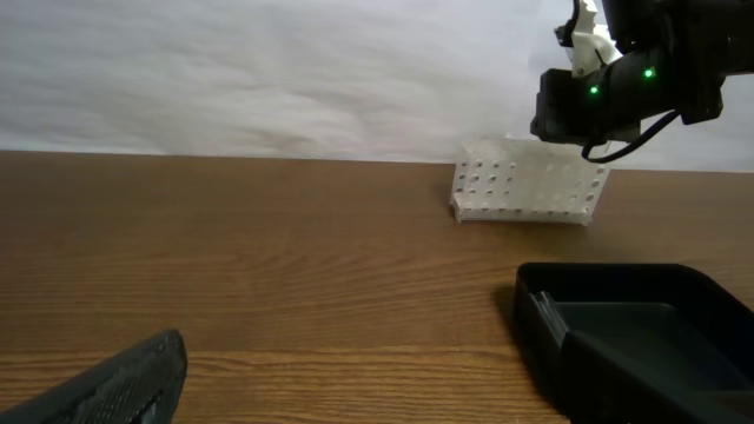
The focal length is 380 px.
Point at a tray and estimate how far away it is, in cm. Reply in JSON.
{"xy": [536, 312], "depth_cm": 30.5}
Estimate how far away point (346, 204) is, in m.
0.51
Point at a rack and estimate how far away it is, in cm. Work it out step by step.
Position in the image: (524, 187)
Edges: (452, 178), (605, 183)
Size in the image = √((605 - 452)² + (183 - 178)²) = 153 px
True size ≈ 19.1 cm
Distance = focal length × true size / size in the image = 380 × 19.1 / 153 = 47.4 cm
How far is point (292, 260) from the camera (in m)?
0.40
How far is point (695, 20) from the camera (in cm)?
25.7
